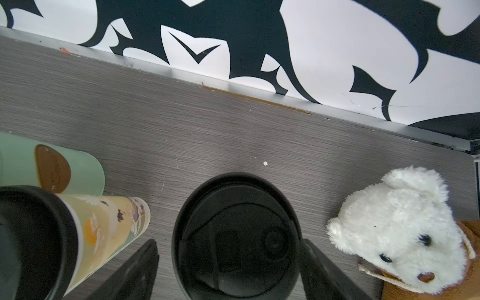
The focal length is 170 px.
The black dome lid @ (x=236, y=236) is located 6 mm from the end effector's fingertips.
